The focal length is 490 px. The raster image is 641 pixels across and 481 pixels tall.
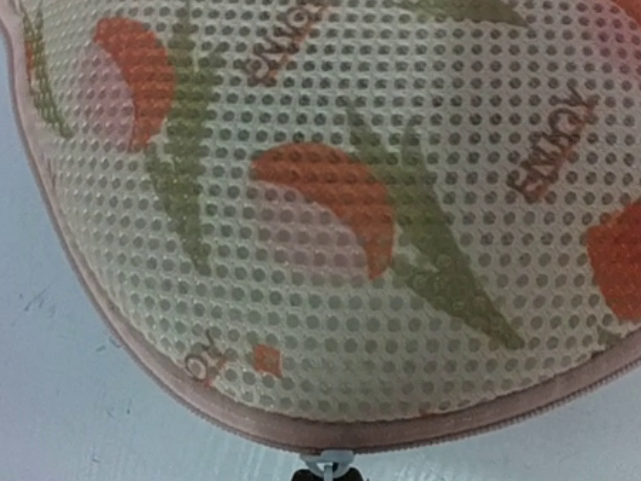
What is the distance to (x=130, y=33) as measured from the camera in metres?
0.111

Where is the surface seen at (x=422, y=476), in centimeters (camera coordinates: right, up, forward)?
(3.1, -7.1, 13.4)

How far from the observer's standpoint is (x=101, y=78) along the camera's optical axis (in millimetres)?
113

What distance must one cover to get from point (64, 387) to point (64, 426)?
1.9 cm

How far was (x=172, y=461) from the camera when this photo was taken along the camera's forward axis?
0.553 feet

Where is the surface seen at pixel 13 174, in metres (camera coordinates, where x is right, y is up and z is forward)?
(-0.157, 0.034, 0.215)

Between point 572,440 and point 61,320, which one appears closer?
point 572,440

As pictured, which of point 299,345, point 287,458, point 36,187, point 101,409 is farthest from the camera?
point 36,187

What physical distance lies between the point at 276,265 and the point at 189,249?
2.0 cm

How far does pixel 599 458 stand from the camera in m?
0.115

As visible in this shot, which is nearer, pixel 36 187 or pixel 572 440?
pixel 572 440

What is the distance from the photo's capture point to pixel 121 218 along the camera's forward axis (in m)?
0.109

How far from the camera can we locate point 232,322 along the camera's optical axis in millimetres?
100

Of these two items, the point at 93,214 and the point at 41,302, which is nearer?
the point at 93,214

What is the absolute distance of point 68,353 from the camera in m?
0.192

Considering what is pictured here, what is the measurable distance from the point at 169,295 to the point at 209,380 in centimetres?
2.1

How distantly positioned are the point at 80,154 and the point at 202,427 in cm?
10.4

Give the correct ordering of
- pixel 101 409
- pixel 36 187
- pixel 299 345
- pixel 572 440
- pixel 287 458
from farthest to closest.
pixel 36 187
pixel 101 409
pixel 287 458
pixel 572 440
pixel 299 345

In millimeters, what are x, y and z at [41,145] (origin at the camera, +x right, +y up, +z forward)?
(-76, 26, 117)

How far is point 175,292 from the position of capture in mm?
104

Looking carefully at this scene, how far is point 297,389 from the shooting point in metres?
0.096

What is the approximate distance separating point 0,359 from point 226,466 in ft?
0.477

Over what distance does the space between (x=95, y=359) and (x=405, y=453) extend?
5.10 inches
